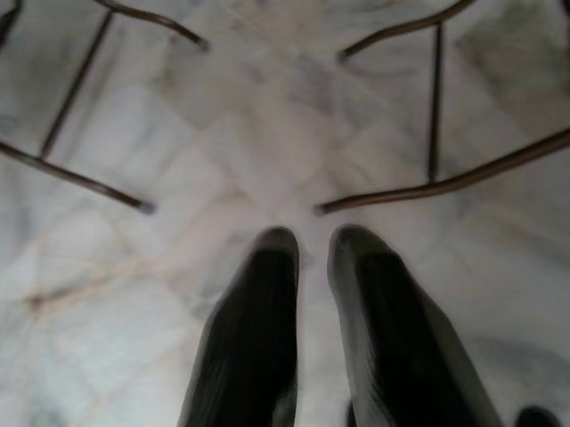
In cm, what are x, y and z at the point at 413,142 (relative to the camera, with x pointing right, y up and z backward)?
(29.4, 16.5, -83.0)

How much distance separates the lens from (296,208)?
2.671 feet

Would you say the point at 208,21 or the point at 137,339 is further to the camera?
the point at 208,21

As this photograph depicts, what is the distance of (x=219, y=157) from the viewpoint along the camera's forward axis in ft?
2.847

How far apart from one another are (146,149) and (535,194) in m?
0.920

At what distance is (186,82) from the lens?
37.43 inches

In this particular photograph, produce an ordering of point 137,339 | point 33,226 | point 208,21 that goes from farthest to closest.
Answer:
point 208,21
point 33,226
point 137,339

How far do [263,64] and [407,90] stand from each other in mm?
372

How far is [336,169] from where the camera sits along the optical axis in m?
0.830

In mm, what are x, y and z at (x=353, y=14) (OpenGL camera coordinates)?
(180, 535, -961)

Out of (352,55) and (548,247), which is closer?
(548,247)

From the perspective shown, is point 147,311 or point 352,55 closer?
point 147,311

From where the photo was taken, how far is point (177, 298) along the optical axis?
76.8 centimetres

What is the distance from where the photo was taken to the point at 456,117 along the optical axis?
0.839 meters

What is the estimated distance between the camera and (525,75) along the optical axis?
85.1cm

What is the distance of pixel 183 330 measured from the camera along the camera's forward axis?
2.428ft

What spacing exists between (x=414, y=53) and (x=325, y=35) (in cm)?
23.5

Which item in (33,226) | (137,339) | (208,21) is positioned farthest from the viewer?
(208,21)

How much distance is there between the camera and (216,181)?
0.849 meters

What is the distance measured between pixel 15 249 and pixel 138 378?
1.447 feet

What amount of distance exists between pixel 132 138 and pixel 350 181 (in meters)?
0.554

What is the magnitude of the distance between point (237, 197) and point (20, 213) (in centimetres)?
53.9

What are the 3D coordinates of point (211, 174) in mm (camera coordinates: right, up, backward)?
(-176, 93, -856)
